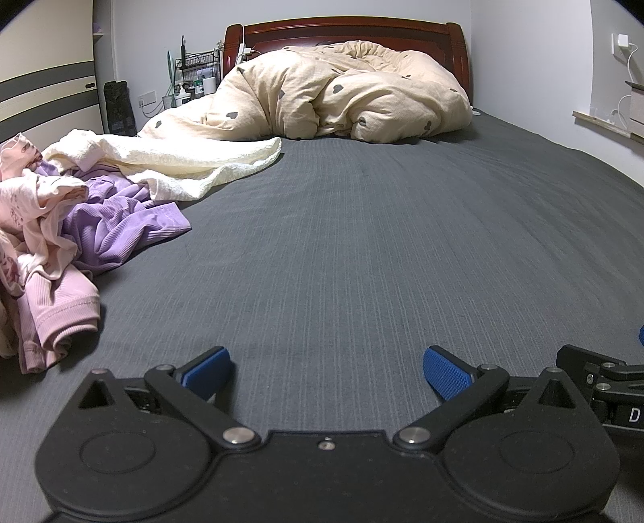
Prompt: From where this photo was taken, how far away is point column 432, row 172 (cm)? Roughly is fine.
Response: 40 centimetres

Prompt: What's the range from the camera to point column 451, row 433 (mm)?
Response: 57 millimetres

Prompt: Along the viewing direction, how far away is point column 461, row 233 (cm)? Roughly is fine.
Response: 26 centimetres

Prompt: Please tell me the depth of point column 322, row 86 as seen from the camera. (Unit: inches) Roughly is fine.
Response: 22 inches

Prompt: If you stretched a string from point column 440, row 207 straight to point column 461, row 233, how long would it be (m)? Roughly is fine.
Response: 0.06 metres

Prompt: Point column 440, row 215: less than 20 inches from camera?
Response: yes

